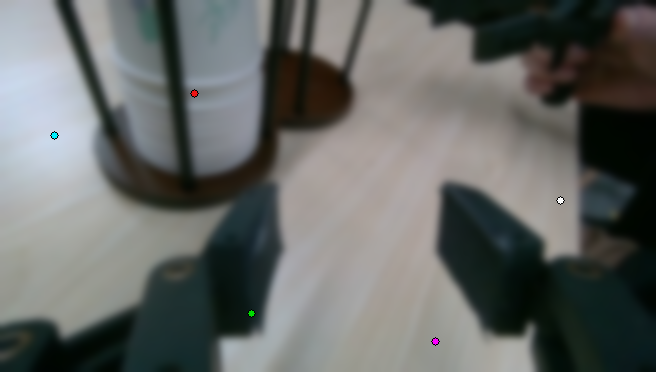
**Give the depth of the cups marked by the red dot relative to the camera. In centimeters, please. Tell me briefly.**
15.2 centimeters, roughly.

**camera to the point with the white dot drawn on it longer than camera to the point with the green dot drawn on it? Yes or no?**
Yes

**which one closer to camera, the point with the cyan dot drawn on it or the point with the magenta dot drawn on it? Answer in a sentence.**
The point with the magenta dot drawn on it, I think.

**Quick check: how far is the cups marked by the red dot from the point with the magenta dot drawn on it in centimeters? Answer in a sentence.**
I'd say 16.2 centimeters.

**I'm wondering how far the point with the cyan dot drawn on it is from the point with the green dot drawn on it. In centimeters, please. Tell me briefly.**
About 20.3 centimeters.

